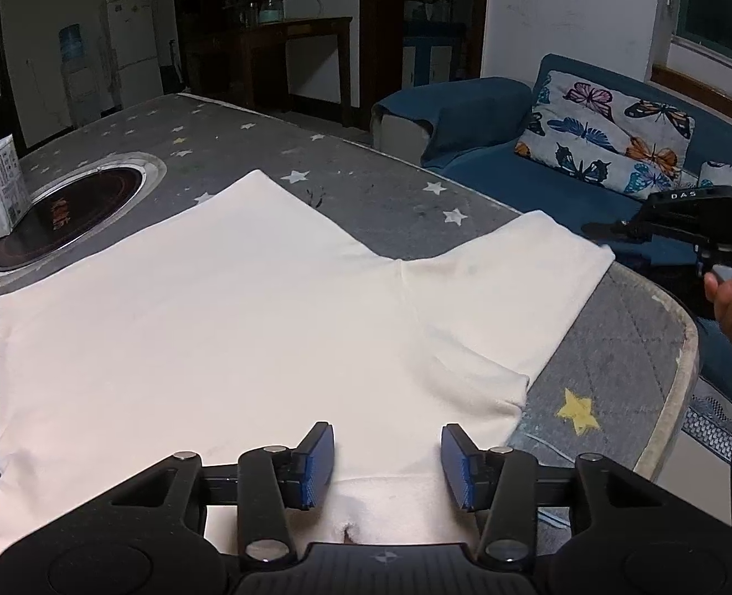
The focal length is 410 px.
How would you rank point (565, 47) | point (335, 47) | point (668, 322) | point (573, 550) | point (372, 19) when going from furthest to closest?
point (335, 47)
point (372, 19)
point (565, 47)
point (668, 322)
point (573, 550)

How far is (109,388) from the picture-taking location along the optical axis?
0.640 ft

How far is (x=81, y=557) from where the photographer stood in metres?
0.045

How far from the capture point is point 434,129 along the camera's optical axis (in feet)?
3.714

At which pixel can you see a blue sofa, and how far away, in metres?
(533, 185), 1.120 metres

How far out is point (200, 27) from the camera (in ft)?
11.242

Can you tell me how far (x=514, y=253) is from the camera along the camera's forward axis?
0.277m

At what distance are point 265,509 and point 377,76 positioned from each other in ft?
8.741

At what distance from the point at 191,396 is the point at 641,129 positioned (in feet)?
4.955

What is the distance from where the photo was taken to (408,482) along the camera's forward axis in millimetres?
157

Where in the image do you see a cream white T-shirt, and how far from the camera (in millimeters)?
[209,320], 234 millimeters

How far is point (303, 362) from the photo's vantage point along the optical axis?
20.9cm

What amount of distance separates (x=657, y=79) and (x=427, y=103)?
3.469 ft

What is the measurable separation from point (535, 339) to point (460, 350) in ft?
0.165

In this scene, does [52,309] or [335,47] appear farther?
[335,47]

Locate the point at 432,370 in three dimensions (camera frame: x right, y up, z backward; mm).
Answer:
(33, -36, -201)

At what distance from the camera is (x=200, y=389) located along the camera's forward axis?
0.642 feet

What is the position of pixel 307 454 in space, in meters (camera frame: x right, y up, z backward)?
(-0.017, -0.044, -0.110)

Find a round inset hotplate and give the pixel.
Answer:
(70,215)

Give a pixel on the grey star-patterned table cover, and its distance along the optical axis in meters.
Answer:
(386,204), 0.349 meters
